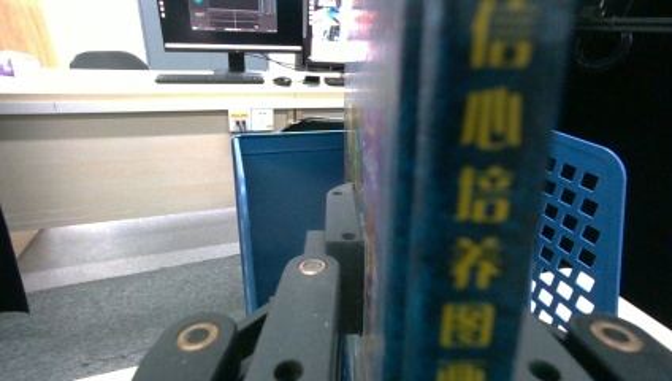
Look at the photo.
Estimate how far from the lens the spot at 211,110 is. Measure in m. -> 1.35 m
Figure out whether the spot at 45,150 or the spot at 270,26 is nearer the camera. -> The spot at 45,150
Let me know the depth of the spot at 95,29. Measure in m. -> 2.34 m
Could you work out the distance between the spot at 45,150 and the spot at 160,283 (m)? -> 0.67 m
Less than 2.5 m between the lens and the spot at 160,283? -> Yes
how far away is the spot at 211,110 from the spot at 95,29
Measure in m. -> 1.72 m
How much farther from the viewer is the spot at 175,281 than the spot at 92,353 (m)? -> 0.34 m
Q: distance between the spot at 175,281 and the spot at 270,26 (m)? -> 1.24 m
